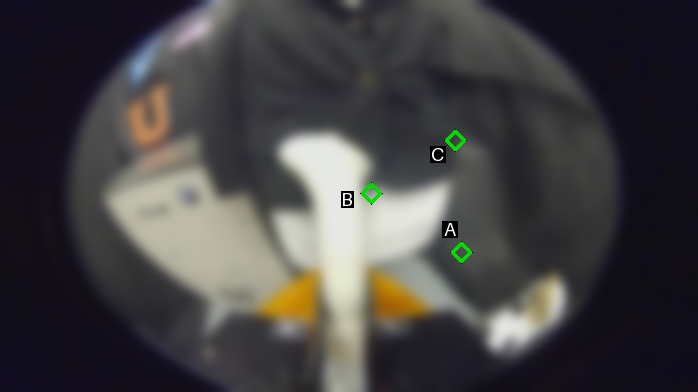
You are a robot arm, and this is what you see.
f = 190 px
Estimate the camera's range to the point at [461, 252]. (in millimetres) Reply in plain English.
From the lens, the point at [461, 252] is about 883 millimeters away.

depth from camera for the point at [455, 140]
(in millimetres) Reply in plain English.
The distance from the camera to the point at [455, 140] comes out to 272 millimeters.

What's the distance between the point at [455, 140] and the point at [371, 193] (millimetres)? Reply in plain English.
distance from the point at [455, 140] to the point at [371, 193] is roughly 186 millimeters

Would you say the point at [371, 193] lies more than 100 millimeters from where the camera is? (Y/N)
Y

